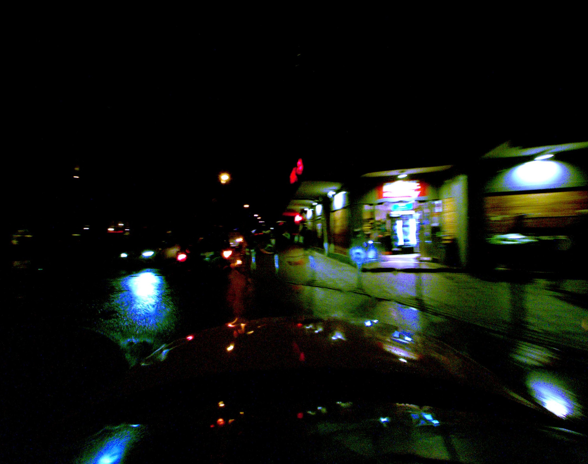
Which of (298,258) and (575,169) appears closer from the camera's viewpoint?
(575,169)

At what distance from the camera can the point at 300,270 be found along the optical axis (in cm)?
891

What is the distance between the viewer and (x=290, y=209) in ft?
65.9

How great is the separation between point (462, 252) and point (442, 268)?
2.73 ft

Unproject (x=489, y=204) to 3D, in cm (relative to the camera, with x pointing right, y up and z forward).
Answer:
(601, 82, 676)

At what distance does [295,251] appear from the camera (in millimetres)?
18468

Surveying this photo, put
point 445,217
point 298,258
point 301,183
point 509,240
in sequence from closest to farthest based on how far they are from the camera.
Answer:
point 509,240, point 445,217, point 301,183, point 298,258

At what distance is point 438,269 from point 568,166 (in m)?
4.46

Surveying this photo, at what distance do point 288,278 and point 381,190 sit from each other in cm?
492

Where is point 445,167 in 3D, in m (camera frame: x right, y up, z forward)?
(5.28, 2.20, 7.65)

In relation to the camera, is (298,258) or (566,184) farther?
(298,258)

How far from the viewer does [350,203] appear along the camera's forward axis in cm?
909

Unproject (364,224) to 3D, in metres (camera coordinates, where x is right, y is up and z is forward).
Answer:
(2.84, 0.29, 8.97)

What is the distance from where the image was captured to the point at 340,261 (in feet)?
33.6

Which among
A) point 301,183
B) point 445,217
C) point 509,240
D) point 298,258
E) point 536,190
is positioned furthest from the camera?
point 298,258

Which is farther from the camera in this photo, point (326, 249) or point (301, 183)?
point (326, 249)

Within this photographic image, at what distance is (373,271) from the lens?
782cm

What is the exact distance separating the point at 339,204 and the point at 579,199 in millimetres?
7325

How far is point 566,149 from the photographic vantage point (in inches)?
235

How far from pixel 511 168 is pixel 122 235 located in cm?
2778

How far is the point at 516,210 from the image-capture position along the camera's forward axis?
6.55 metres

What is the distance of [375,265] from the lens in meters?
8.58

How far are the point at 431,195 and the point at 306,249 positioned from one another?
7.80 m
